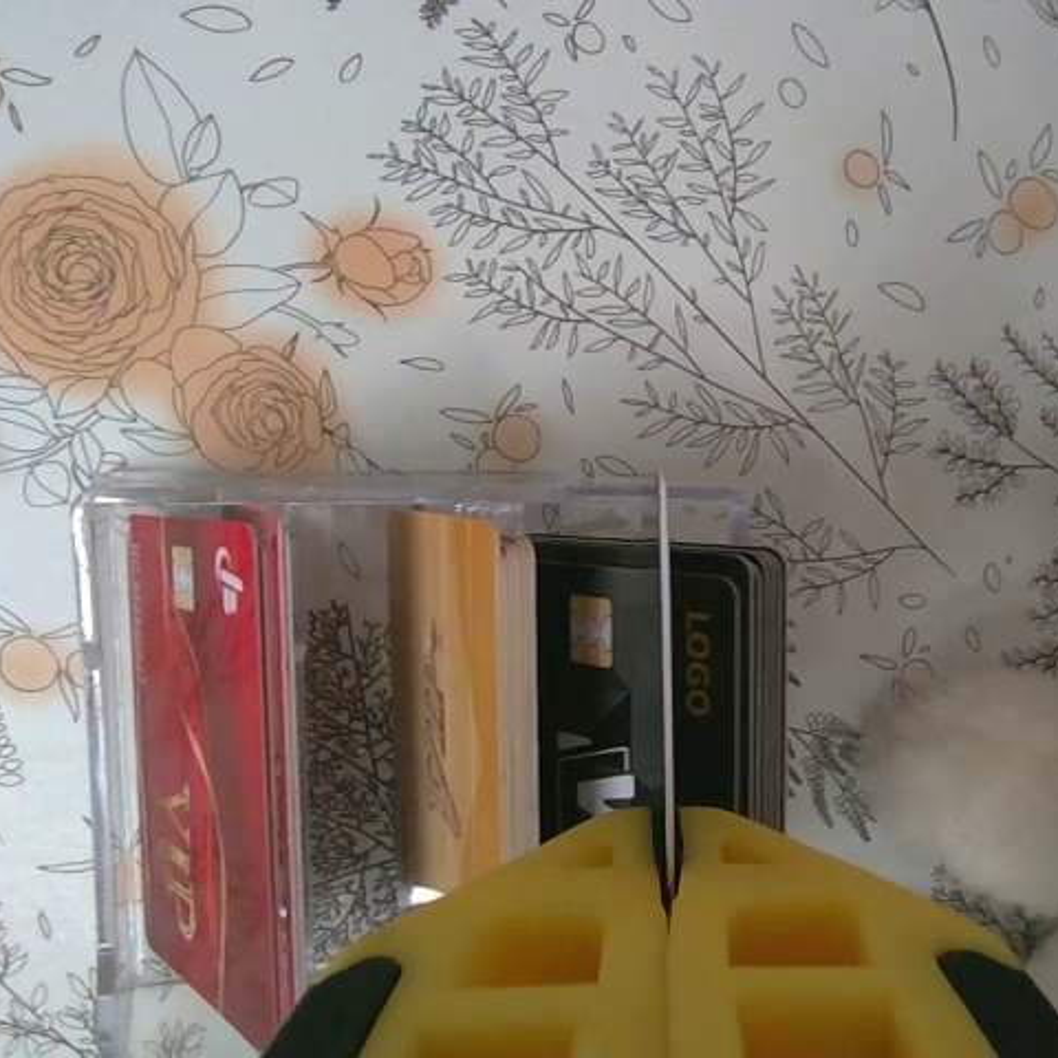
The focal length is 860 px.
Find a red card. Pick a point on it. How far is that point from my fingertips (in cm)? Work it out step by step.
Where the fingertips would meet: at (665, 856), depth ≈ 9.3 cm
Red card: at (214, 920), depth ≈ 14.6 cm
Forward = object depth - fingertip depth = 14.6 - 9.3 = 5.3 cm
Right of the fingertips ≈ -7.6 cm
Down from the fingertips ≈ 3.2 cm
Straight-line distance = sqrt(forward^2 + right^2 + down^2) = sqrt(5.3^2 + (-7.6)^2 + 3.2^2) = 9.8 cm
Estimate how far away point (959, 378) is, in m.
0.20
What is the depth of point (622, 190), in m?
0.18
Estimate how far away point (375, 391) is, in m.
0.18
